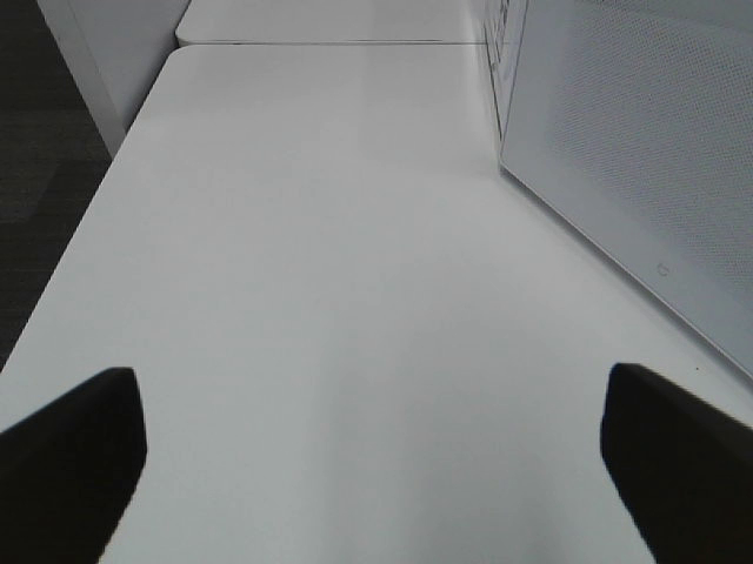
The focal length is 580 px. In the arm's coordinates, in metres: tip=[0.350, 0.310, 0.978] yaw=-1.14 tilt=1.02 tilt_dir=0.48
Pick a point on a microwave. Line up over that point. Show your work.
Microwave: at (624, 96)
Spot straight below the gripper: below the picture
Offset right in the picture ~ 0.151 m
Offset up in the picture ~ 0.257 m
Picture right, in the arm's axes = (cos(yaw), sin(yaw)) = (cos(-1.14), sin(-1.14)) = (0.418, -0.909)
Picture up, in the arm's axes = (-sin(yaw), cos(yaw)) = (0.909, 0.418)
Move = offset right * picture right + offset up * picture up = 0.151 * (0.418, -0.909) + 0.257 * (0.909, 0.418) = (0.297, -0.030) m
New position = tip + move = (0.350, 0.310) + (0.297, -0.030) = (0.647, 0.280) m
Distance to move = sqrt(0.297**2 + (-0.030)**2) = 0.299 m
Lined up already (within 0.02 m)? 0.299 >= 0.02, so no
